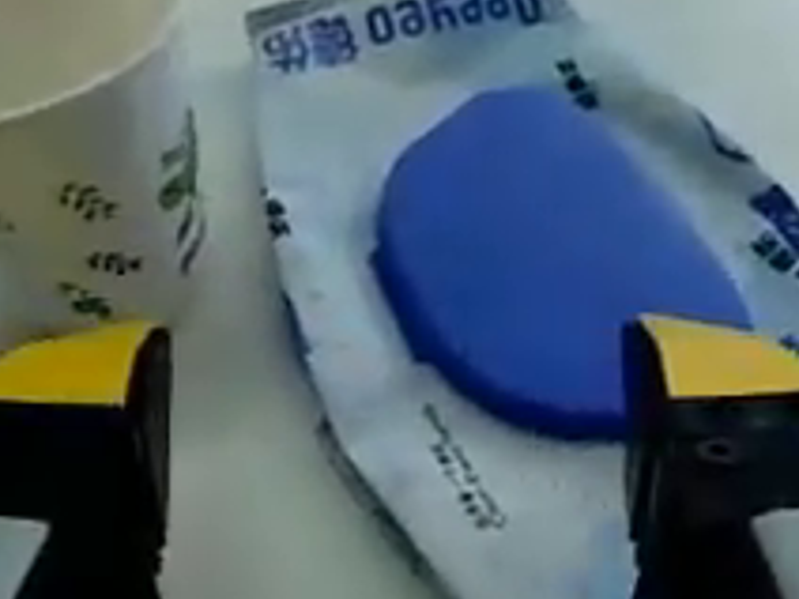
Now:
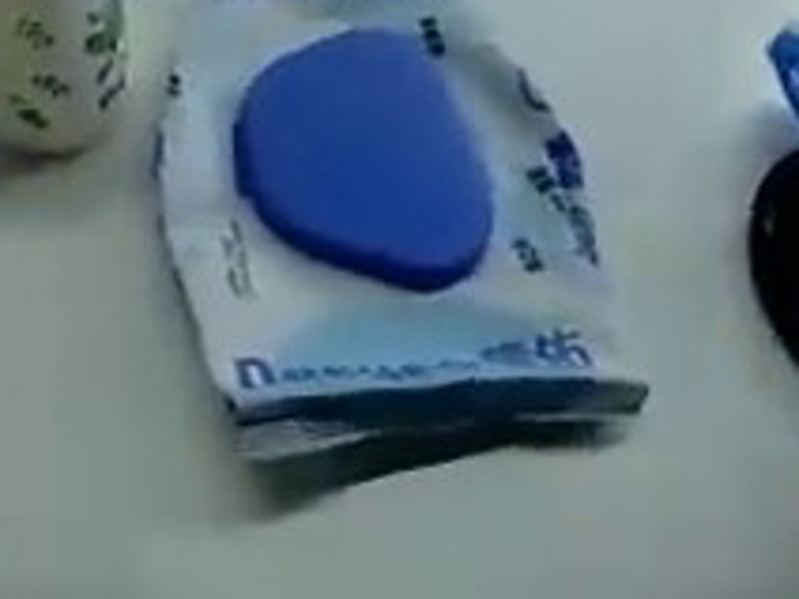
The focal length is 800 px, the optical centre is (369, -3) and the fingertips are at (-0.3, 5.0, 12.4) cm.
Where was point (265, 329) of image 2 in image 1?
[543, 568]
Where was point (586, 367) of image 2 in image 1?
out of view
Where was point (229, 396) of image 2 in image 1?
out of view
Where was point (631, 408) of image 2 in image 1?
out of view
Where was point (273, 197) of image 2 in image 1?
[465, 357]
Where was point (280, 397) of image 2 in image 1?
out of view
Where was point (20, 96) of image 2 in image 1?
[73, 283]
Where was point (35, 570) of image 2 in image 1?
out of view
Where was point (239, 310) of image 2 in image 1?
[496, 550]
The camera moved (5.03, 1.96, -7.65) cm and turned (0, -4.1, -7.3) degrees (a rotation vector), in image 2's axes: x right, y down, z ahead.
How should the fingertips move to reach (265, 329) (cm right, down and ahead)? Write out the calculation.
Same point in image 1: (543, 568)
Lens distortion: too large to triangulate
Depth ~ 18.5 cm
Right of the camera ~ -2.6 cm
Down from the camera ~ 8.2 cm
Offset = (right, down, depth) - fingertips = (-2.6, 8.2, 18.5) - (-0.3, 5.0, 12.4) = (-2.3, 3.2, 6.1) cm
Between the fingers? no
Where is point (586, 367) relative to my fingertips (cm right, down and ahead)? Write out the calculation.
Same point in image 1: out of view, so can't triangulate
Depth ~ 18.0 cm
Right of the camera ~ 5.4 cm
Down from the camera ~ 9.3 cm
Offset = (right, down, depth) - fingertips = (5.4, 9.3, 18.0) - (-0.3, 5.0, 12.4) = (5.7, 4.3, 5.6) cm
Between the fingers? no
